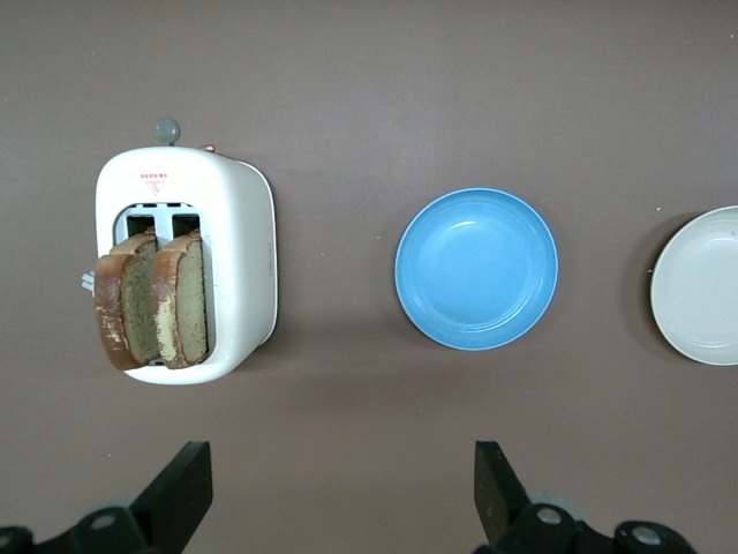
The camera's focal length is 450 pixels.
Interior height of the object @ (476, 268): 1.7 centimeters
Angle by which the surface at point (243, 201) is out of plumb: 3°
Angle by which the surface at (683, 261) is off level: 7°
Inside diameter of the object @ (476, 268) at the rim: 18.8 centimeters
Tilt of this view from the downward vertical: 7°
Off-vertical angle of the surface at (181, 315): 4°
